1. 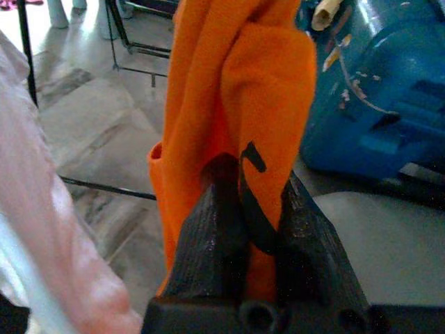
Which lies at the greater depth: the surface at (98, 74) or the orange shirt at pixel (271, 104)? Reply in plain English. My answer is the surface at (98, 74).
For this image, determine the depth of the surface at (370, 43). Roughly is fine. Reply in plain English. It's roughly 377 mm from the lens.
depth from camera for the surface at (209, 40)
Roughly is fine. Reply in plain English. Approximately 66 mm.
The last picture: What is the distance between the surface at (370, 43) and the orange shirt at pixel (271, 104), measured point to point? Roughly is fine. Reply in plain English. Roughly 400 mm in a straight line.
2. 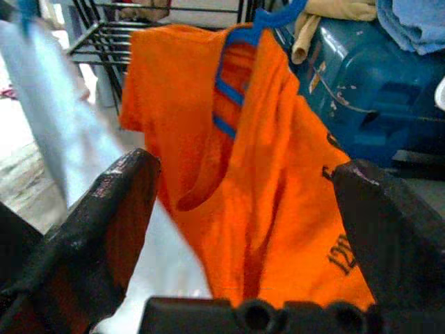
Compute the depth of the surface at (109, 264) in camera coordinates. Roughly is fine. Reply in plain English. The camera is 63 mm from the surface at (109, 264).
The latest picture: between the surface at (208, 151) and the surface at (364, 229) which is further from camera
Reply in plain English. It would be the surface at (208, 151).
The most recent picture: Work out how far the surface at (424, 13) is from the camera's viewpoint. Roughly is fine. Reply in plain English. Its depth is about 453 mm.
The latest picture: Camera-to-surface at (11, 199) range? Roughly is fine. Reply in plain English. The depth is 981 mm.
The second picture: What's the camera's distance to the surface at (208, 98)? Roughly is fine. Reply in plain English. Roughly 258 mm from the viewpoint.
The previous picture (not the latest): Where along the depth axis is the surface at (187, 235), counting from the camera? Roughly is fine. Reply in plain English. Maybe 60 mm.
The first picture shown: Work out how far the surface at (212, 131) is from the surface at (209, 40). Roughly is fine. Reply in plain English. I'd say 24 mm.
